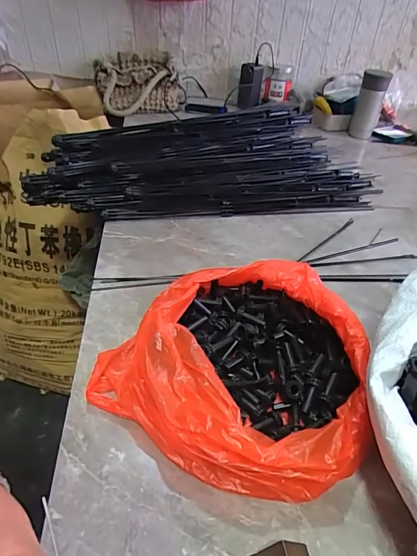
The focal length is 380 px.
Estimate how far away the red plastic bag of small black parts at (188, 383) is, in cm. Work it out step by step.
Endpoints: (85, 390), (367, 390)
Physical size ≈ 31.7 cm
Apparent size = 367 − 85 = 282 px
Distance = focal length × physical size ÷ apparent size = 380 × 31.7 ÷ 282 = 42.7 cm
